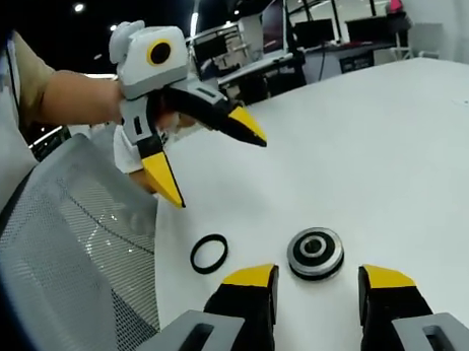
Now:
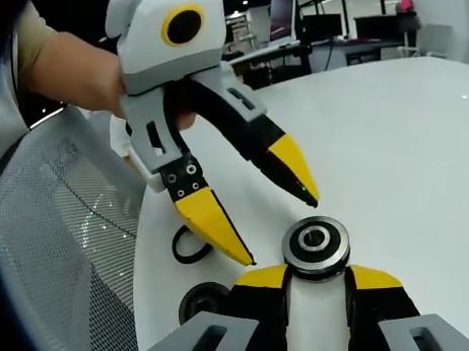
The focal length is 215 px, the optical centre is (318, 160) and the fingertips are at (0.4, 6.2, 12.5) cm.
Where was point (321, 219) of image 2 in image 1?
[319, 230]
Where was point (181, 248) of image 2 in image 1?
[198, 260]
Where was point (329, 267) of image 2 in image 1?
[327, 269]
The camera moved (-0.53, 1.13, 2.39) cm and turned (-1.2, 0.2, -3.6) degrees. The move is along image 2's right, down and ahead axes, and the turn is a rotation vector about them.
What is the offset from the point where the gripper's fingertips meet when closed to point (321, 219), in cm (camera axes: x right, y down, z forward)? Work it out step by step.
Same point in image 1: (319, 230)
Lens distortion: small
Without the rotation = (319, 230) rotated by (1.2, -0.2, 3.6) degrees = (314, 225)
Disparity in x = 314 − 321 = -7 px, too small to triangulate
Estimated depth ≈ 13.7 cm
Right of the camera = (x − centre x) × depth / focal length = (321 − 318) × 13.7 / 215 = 0.2 cm
Down from the camera = (y − centre y) × depth / focal length = (219 − 160) × 13.7 / 215 = 3.8 cm
From the fingertips = (right, down, depth) − fingertips = (0.2, 3.8, 13.7) − (0.4, 6.2, 12.5) = (-0.2, -2.4, 1.2) cm
Is that point where the fingertips would close? no
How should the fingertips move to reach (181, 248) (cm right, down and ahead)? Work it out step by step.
Same point in image 1: (198, 260)
Lens distortion: too large to triangulate
Estimated depth ≈ 14.7 cm
Right of the camera ≈ -11.9 cm
Down from the camera ≈ 7.6 cm
From the fingertips = (right, down, depth) − fingertips = (-11.9, 7.6, 14.7) − (0.4, 6.2, 12.5) = (-12.3, 1.4, 2.2) cm
Is that point where the fingertips would close? no
